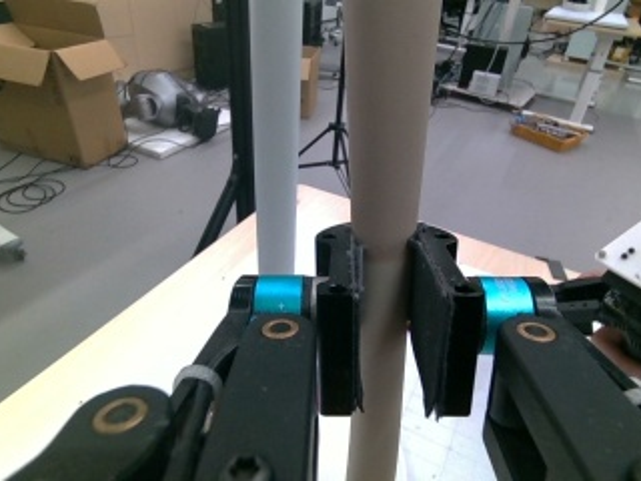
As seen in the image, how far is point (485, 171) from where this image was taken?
2.228 meters

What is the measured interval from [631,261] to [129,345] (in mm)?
464

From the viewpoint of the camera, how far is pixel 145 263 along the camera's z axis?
1460mm

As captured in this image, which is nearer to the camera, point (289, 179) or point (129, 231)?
point (289, 179)

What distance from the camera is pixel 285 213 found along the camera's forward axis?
0.194 m

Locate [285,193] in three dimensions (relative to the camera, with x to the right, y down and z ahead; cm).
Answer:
(-1.5, -2.0, 18.8)

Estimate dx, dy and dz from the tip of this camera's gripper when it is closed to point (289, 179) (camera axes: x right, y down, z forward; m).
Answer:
(-0.028, -0.032, 0.072)

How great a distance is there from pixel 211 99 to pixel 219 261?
234.8 centimetres

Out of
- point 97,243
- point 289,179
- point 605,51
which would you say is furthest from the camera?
point 605,51

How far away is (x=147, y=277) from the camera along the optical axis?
55.05 inches

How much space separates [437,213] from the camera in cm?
183.6

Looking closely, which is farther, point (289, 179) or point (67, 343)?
point (67, 343)

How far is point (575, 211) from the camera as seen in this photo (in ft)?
6.357

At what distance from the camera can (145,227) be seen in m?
1.627

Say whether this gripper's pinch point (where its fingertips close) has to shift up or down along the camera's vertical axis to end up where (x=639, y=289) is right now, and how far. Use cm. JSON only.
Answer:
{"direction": "down", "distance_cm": 3.0}

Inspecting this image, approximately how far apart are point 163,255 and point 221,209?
27.3 cm

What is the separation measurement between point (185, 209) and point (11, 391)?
0.876 m

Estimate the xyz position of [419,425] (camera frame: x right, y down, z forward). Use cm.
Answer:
(9.2, 17.2, 39.7)

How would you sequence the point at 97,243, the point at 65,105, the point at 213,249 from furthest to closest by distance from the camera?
the point at 65,105 → the point at 97,243 → the point at 213,249

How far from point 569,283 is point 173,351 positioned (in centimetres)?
39.0

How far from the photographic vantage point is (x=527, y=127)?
263.4 cm

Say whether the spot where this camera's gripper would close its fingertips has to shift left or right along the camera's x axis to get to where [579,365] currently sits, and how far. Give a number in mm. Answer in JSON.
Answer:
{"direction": "right", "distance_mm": 21}

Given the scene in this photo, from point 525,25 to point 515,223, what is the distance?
1.924 metres

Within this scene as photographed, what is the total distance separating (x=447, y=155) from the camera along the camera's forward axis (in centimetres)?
236.0

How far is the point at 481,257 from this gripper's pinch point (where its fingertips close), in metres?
0.559

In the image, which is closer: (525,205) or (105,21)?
(525,205)

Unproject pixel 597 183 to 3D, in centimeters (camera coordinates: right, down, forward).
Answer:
(145.6, -30.0, 220.0)
